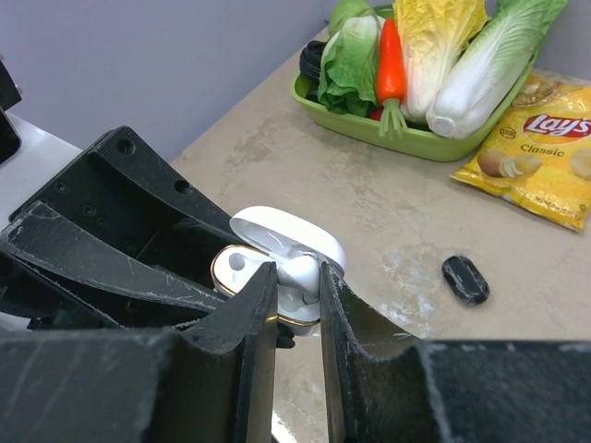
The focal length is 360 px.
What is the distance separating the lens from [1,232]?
136 mm

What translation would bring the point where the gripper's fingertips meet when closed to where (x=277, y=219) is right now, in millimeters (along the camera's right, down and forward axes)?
(-9, -21, 1)

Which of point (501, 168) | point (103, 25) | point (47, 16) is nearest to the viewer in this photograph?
point (501, 168)

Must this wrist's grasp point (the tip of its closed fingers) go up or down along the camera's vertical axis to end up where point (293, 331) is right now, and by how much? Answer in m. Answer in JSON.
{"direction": "down", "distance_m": 0.026}

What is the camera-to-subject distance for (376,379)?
0.05 m

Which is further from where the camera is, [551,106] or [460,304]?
[551,106]

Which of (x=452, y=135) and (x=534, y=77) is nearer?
(x=452, y=135)

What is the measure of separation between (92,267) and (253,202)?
0.49 meters

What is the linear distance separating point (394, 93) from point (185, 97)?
17.55 inches

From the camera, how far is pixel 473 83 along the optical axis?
17.31 inches

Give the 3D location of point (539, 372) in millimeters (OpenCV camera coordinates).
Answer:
(21, 13, 32)

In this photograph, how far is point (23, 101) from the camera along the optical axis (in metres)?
0.56

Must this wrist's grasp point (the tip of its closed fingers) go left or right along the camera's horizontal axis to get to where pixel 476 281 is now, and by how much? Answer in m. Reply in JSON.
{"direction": "right", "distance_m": 0.209}

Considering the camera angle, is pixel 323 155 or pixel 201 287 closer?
pixel 201 287

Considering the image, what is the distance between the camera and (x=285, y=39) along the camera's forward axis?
2.765 ft

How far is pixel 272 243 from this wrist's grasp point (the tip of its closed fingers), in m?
0.02

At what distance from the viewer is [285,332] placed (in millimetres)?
150

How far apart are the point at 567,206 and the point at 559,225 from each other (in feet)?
0.09

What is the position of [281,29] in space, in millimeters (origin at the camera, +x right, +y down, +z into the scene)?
(-49, -450, 823)

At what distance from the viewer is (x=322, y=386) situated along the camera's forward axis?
1.443 feet

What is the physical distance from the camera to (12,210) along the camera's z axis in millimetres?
155

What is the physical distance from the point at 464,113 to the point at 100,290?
1.411 ft

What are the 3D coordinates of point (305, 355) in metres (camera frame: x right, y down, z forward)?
(0.003, 0.165, 0.466)

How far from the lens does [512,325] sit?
41.7cm

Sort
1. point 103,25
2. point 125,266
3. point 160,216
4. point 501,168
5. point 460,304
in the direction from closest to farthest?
point 125,266 < point 160,216 < point 460,304 < point 501,168 < point 103,25

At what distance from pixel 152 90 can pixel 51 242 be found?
0.64m

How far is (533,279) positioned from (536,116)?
26.1 cm
